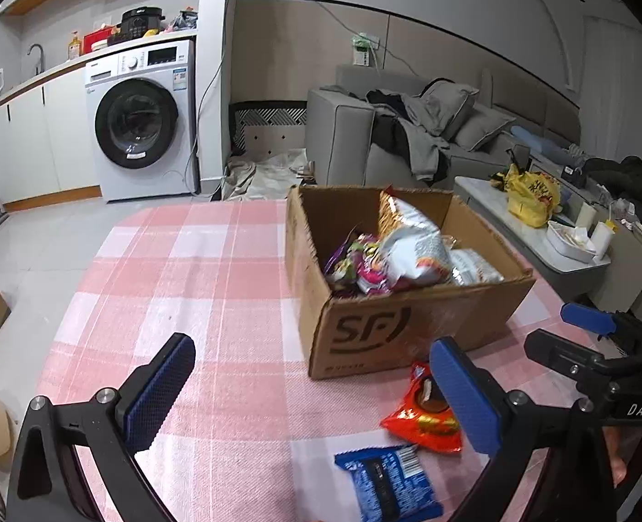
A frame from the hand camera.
Looking at this photo, what's the depth of the spot at (254, 252), in mm? Answer: ~408 mm.
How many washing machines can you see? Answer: There is one washing machine.
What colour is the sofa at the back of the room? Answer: Grey
Are the camera and the spot at (462, 339) more than 160 mm apart? (yes/no) Answer: Yes.
Which is farther out, the spot at (165, 104) or the blue cookie packet near (386, 481)? Answer: The spot at (165, 104).
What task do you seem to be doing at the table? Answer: Packing or unpacking snacks
